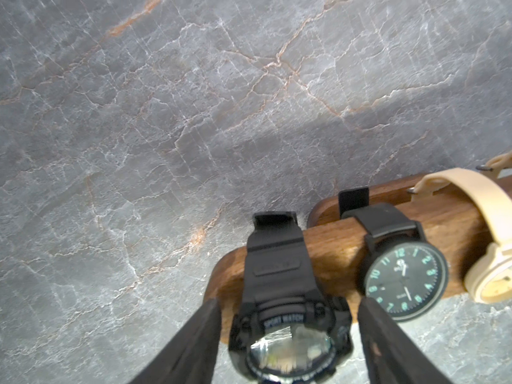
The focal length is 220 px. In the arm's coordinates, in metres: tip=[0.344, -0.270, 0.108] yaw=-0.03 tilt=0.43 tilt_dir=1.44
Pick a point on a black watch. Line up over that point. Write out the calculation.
Black watch: at (290, 340)
Where the gripper would land: (286, 311)
Gap right in the image ≈ 0.001 m
Gap up in the image ≈ -0.003 m
Image right, in the arm's axes = (cos(yaw), sin(yaw)) = (cos(-0.03), sin(-0.03)) = (1.000, -0.030)
Image up, in the arm's axes = (-sin(yaw), cos(yaw)) = (0.030, 1.000)
Move = gap right × image right + gap up × image up = 0.001 × (1.000, -0.030) + (-0.003) × (0.030, 1.000) = (0.001, -0.003) m
New position = tip + move = (0.344, -0.270) + (0.001, -0.003) = (0.345, -0.273) m
Distance to move = √(0.001² + (-0.003)²) = 0.003 m
Lined up already (within 0.02 m)? 0.003 < 0.02, so yes
